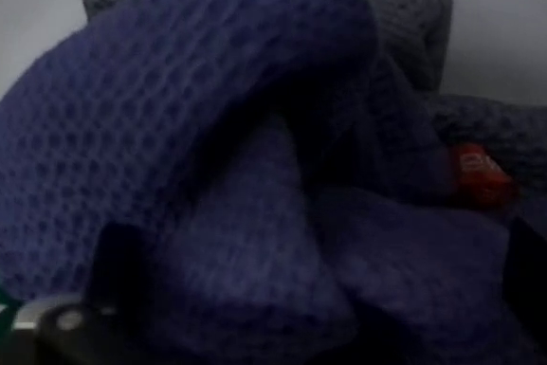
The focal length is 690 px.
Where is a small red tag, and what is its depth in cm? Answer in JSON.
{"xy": [482, 175], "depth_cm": 20.5}
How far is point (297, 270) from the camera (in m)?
0.13
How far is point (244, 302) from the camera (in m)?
0.13
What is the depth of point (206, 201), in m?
0.14
